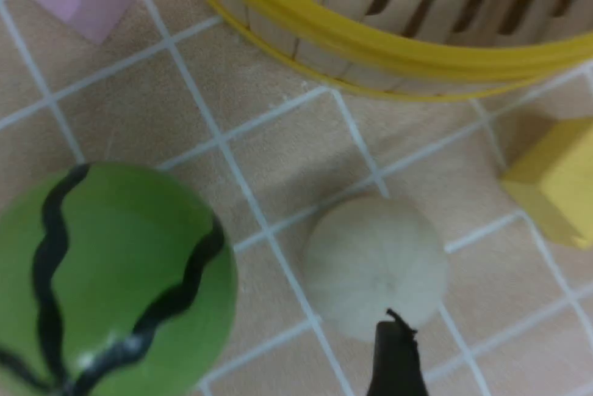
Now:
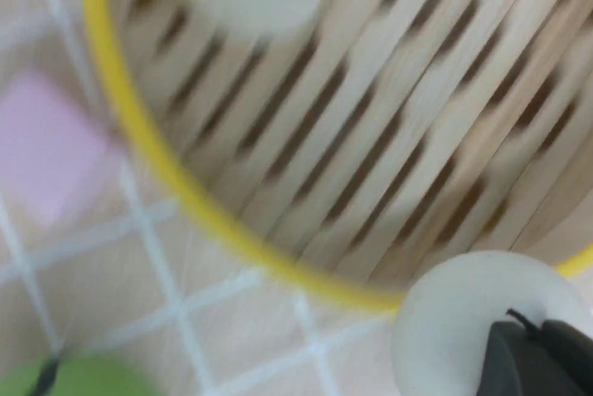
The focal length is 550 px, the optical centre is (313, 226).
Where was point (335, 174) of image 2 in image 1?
out of view
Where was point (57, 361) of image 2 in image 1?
[88, 164]
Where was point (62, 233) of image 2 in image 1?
[86, 60]
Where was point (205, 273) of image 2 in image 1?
[243, 100]
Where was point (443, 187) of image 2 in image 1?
out of view
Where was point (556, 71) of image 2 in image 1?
out of view
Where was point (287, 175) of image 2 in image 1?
out of view
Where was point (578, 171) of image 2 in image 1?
out of view
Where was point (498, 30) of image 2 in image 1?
out of view
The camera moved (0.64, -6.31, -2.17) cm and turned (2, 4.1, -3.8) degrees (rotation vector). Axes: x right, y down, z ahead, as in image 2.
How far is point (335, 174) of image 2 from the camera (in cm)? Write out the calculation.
Same point in image 1: out of view, so can't triangulate
Estimated depth ≈ 22.1 cm
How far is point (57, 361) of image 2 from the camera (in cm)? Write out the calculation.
Same point in image 1: (88, 164)
Lens distortion: small
With the camera's turn undone = (88, 164) rotated by (-2, -4.1, 3.8) degrees = (46, 165)
Disparity in y = 165 − 361 = -196 px
Pixels from centre = 165 − 226 = -61 px
Depth = (focal length × move down − pixels from centre × move ahead) ÷ disparity = (550 × (-6.31) − (-61) × (-2.17)) ÷ (-196) = (-3470.5 − 132.37) ÷ (-196) = -3602.87 ÷ (-196) = 18.4 cm
